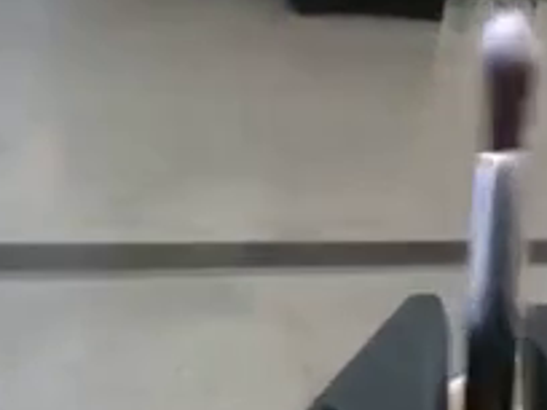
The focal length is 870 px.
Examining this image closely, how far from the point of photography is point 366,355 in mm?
87

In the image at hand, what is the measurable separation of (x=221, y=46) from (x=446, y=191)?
28.90 inches

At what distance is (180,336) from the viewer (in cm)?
142.8

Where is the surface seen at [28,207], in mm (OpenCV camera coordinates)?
(-431, 3, 1654)

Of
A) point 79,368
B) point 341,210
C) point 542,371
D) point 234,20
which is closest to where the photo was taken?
point 542,371

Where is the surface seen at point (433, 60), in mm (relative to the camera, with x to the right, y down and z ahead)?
(419, -378, 2227)

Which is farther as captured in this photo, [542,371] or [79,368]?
[79,368]

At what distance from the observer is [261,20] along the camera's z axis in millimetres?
2322

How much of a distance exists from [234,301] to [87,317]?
0.234m

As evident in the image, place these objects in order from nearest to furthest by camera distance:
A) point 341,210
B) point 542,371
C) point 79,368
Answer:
point 542,371, point 79,368, point 341,210

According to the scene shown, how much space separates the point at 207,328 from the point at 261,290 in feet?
0.408

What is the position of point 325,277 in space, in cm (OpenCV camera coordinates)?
(9.8, 12.8, 155.7)

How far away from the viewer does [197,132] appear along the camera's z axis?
188.2 centimetres

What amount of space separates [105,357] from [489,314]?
4.360 feet

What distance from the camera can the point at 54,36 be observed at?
215.8 cm

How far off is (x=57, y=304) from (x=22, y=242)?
16.9 centimetres

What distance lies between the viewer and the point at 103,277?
152.5 centimetres

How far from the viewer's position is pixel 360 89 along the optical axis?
2.082 m

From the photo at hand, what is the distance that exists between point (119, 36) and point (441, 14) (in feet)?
2.914

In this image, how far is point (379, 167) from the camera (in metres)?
1.832

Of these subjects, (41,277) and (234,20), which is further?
(234,20)

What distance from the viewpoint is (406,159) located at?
1.859 metres
